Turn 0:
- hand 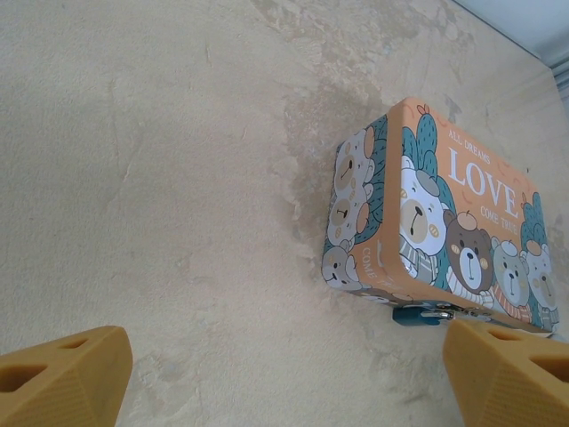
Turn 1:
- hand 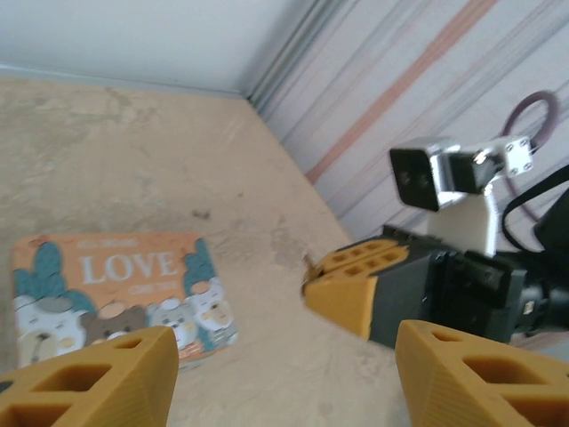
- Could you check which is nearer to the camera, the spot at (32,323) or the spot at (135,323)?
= spot at (32,323)
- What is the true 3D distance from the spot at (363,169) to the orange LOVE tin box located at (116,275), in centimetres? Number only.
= 58.3
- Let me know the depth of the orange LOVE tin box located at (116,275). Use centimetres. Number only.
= 30.3
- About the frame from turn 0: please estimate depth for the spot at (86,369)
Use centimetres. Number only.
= 7.6
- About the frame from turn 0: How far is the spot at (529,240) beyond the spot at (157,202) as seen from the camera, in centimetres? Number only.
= 6.8
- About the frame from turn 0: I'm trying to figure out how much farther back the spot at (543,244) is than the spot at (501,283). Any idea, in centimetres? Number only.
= 4.9
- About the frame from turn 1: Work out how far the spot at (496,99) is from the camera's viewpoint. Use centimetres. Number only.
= 60.1
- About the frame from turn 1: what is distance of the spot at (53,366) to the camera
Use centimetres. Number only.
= 7.0
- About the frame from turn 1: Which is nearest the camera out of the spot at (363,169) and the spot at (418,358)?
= spot at (418,358)
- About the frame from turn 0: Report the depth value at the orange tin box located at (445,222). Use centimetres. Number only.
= 21.7
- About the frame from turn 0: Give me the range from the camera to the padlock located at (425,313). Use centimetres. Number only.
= 25.1
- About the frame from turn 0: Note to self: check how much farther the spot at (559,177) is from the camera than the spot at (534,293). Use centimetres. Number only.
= 28.1
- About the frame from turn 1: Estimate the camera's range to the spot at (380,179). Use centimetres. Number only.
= 74.6
